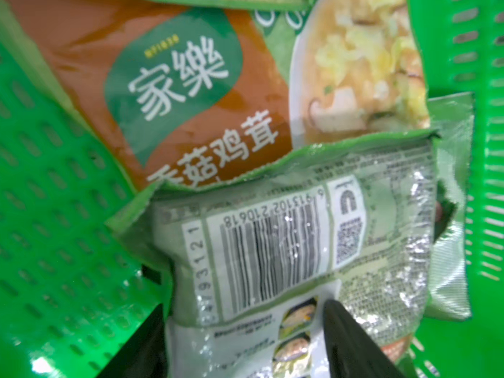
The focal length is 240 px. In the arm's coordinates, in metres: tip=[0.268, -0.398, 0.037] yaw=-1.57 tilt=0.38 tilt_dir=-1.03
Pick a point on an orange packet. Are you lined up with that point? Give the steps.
Orange packet: pixel (170, 82)
Going straight down, the gripper lands at: (248, 315)
Error right in the picture ≈ -0.023 m
Error up in the picture ≈ 0.080 m
Picture right, in the arm's axes = (cos(yaw), sin(yaw)) = (cos(-1.57), sin(-1.57)) = (0.001, -1.000)
Picture up, in the arm's axes = (-sin(yaw), cos(yaw)) = (1.000, 0.001)
Move = error right * picture right + error up * picture up = -0.023 * (0.001, -1.000) + 0.080 * (1.000, 0.001) = (0.080, 0.023) m
New position = tip + move = (0.268, -0.398) + (0.080, 0.023) = (0.348, -0.375) m
Distance to move = sqrt(0.080^2 + 0.023^2) = 0.083 m
Lined up (within 0.02 m)? 0.083 >= 0.02, so no
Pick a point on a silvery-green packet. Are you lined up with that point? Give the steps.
Silvery-green packet: pixel (281, 248)
Going straight down, the gripper lands at: (248, 315)
Error right in the picture ≈ 0.005 m
Error up in the picture ≈ 0.036 m
Picture right, in the arm's axes = (cos(yaw), sin(yaw)) = (cos(-1.57), sin(-1.57)) = (0.001, -1.000)
Picture up, in the arm's axes = (-sin(yaw), cos(yaw)) = (1.000, 0.001)
Move = error right * picture right + error up * picture up = 0.005 * (0.001, -1.000) + 0.036 * (1.000, 0.001) = (0.036, -0.005) m
New position = tip + move = (0.268, -0.398) + (0.036, -0.005) = (0.304, -0.403) m
Distance to move = sqrt(0.036^2 + (-0.005)^2) = 0.036 m
Lined up (within 0.02 m)? 0.036 >= 0.02, so no
